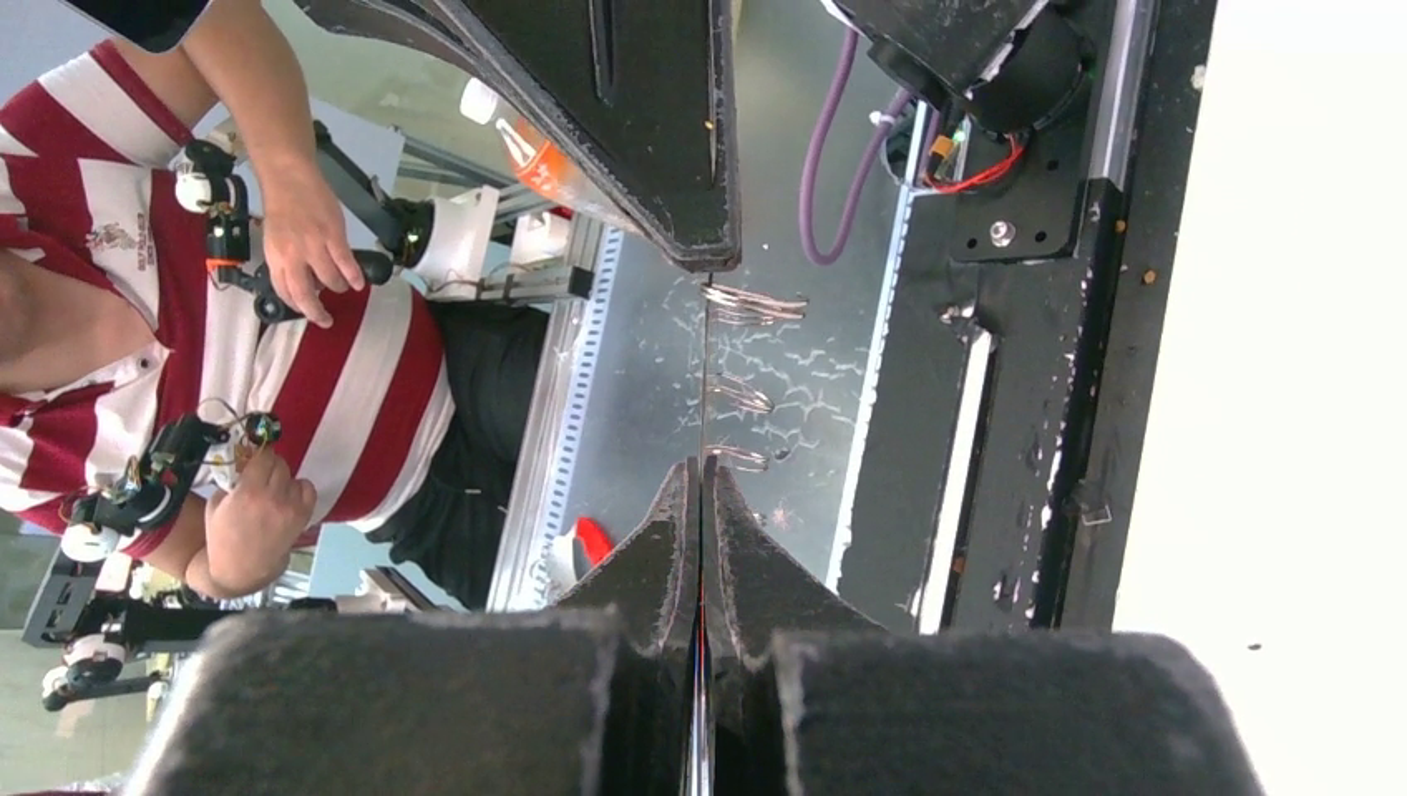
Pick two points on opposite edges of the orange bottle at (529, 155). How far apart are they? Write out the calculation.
Physical size ≈ 13.9 cm
Edge pixels: (463, 95), (602, 221)
Size in the image = sqrt((602 - 463)^2 + (221 - 95)^2) = 188 px
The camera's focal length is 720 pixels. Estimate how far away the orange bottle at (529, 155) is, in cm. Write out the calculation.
Depth = focal length * physical size / size in the image = 720 * 13.9 / 188 = 53.2 cm
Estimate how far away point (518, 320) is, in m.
0.92
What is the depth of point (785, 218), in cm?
54.0
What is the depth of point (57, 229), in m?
0.77
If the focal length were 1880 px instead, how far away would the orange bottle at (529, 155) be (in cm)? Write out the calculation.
Depth = focal length * physical size / size in the image = 1880 * 13.9 / 188 = 139.0 cm
